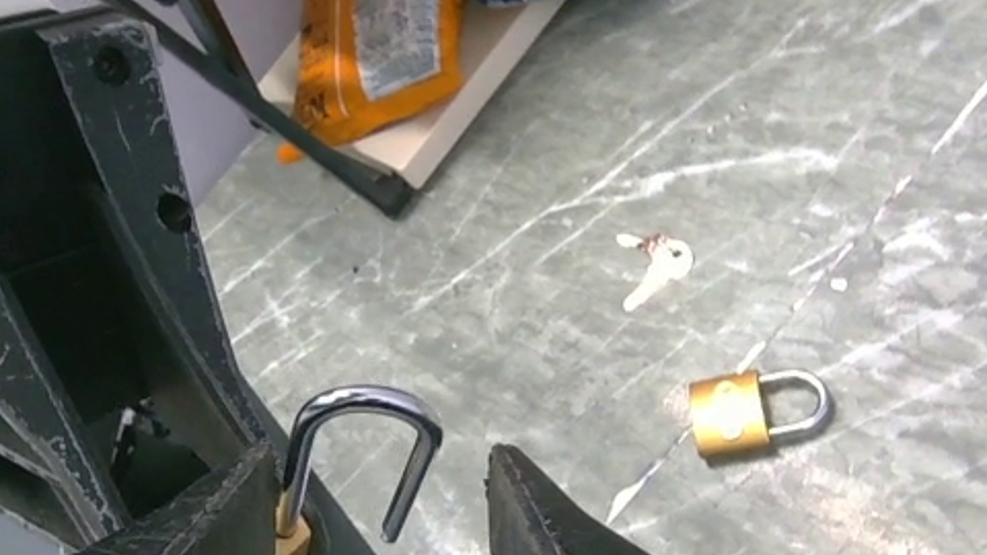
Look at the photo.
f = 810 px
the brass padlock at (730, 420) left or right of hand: Right
